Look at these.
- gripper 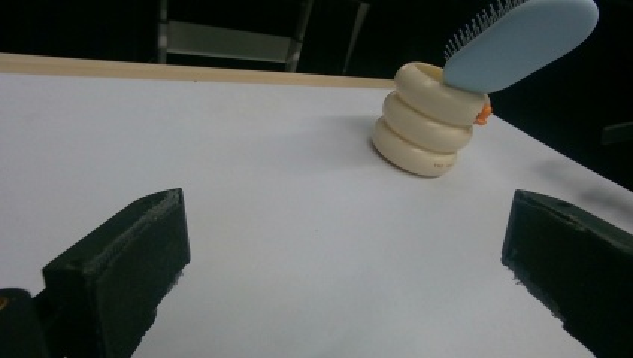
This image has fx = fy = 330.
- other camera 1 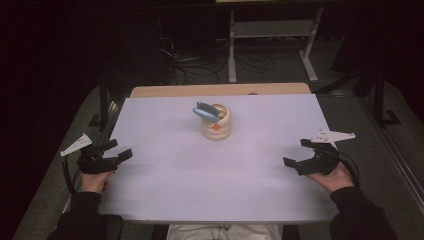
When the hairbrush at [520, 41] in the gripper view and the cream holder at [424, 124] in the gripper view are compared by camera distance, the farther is the cream holder.
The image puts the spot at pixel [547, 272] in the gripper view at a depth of 76 millimeters.
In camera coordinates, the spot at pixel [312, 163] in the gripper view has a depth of 319 millimeters.
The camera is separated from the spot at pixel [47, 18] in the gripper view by 1082 millimeters.
